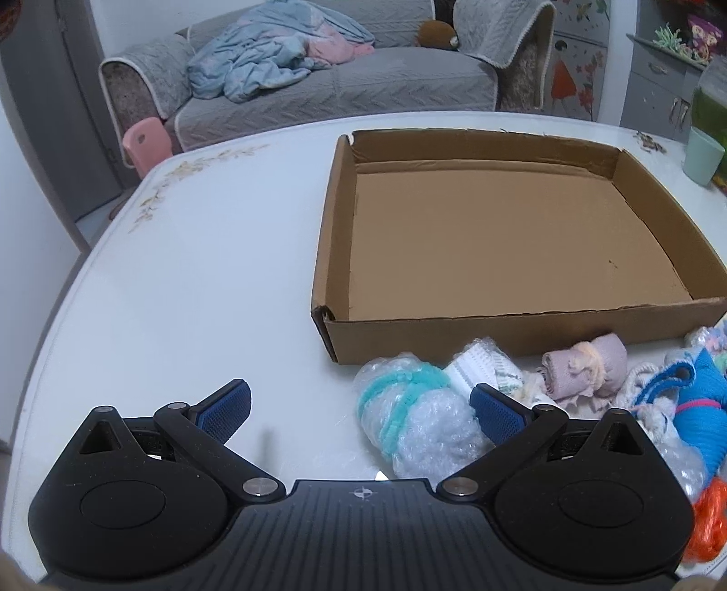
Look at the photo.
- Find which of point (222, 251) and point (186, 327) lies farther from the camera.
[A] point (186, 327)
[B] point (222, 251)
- B
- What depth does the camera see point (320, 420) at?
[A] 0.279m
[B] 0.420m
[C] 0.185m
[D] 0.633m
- C
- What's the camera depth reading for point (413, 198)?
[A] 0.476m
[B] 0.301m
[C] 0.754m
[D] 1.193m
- B
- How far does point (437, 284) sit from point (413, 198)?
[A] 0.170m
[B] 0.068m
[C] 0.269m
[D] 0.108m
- D
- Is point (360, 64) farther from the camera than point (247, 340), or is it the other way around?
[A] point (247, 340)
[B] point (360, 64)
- B
